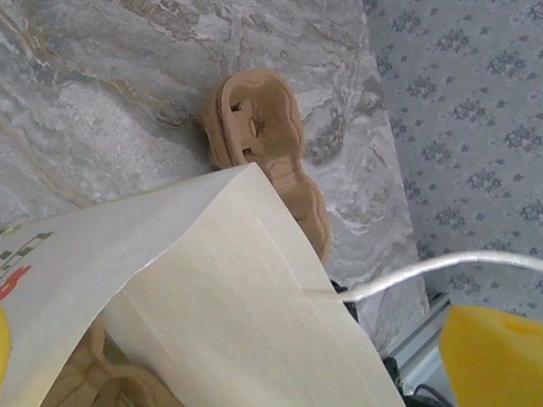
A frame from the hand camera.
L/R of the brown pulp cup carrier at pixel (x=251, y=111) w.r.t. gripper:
right
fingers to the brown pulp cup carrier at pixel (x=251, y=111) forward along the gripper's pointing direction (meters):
0.386
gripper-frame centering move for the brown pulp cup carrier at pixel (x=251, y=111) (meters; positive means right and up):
(0.030, -0.079)
